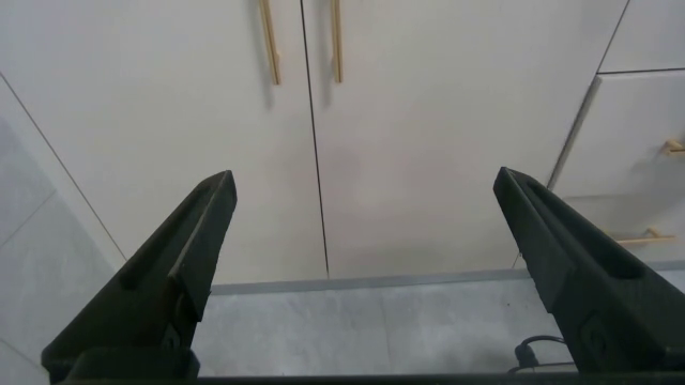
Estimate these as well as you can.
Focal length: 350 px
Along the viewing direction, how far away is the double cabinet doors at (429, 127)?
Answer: 50.6 centimetres
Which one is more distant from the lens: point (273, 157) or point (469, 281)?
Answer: point (469, 281)
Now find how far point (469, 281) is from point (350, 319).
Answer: 30.8 centimetres
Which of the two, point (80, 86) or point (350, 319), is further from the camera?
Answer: point (350, 319)
